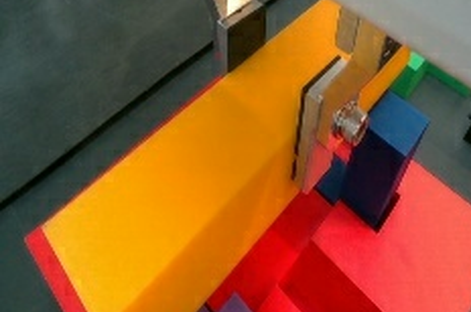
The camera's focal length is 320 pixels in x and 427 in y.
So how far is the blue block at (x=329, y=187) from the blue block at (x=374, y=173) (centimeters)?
5.3 cm
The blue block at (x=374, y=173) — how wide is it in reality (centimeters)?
2.9 cm
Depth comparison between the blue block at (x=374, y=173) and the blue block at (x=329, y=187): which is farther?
The blue block at (x=329, y=187)
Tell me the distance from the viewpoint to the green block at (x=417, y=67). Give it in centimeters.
33.4 cm
